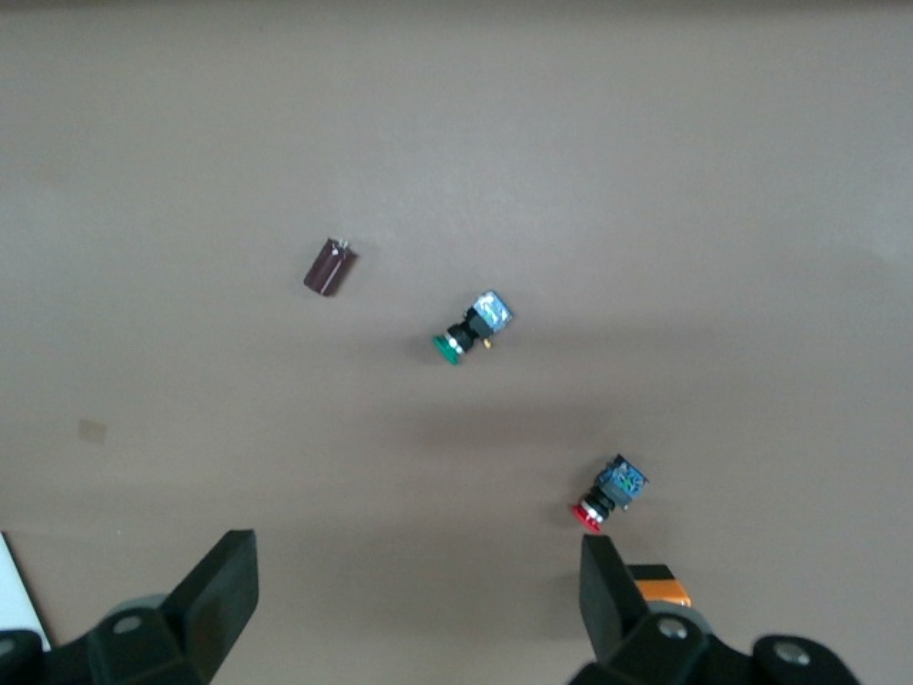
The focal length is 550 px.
- Given the gripper's current pointing direction, how far ahead of the fingertips is the red button at (607, 497) (meters)? Roughly is fine. Number only.
= 0.38
- What's the left-right and up-down distance between where the gripper is pointing and the green button at (467, 330) (meters)? Roughly is fine.
= right: 0.02 / up: 0.03
- Is the red button at (607, 497) on the gripper's right or left side?
= right
- How far forward of the tool tip is the green button at (467, 330), along the tool axis (meters)? Roughly is fine. Number only.
= 0.38
